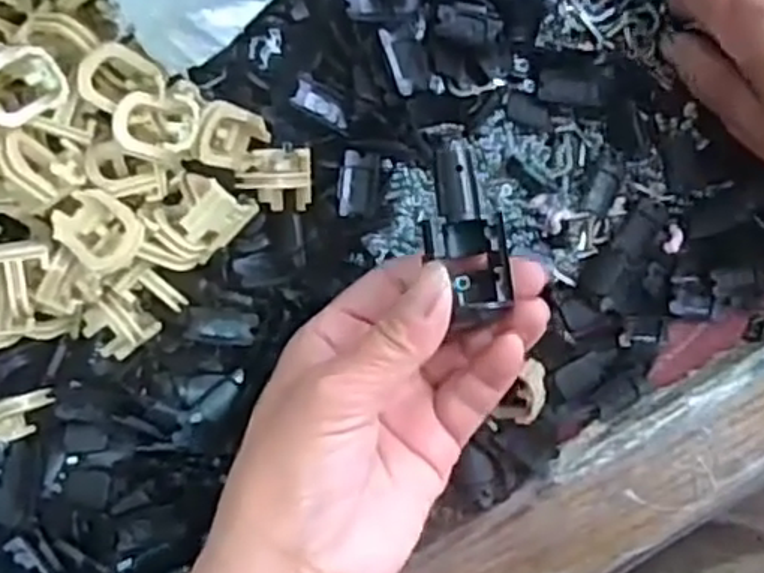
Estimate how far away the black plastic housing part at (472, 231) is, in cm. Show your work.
Edge pixels: (434, 134), (488, 326)
Actual size ≈ 6.4 cm
Apparent size = sqrt((488 - 434)^2 + (326 - 134)^2) = 199 px
Focal length ≈ 850 px
Depth = focal length * actual size / apparent size = 850 * 6.4 / 199 = 27.3 cm
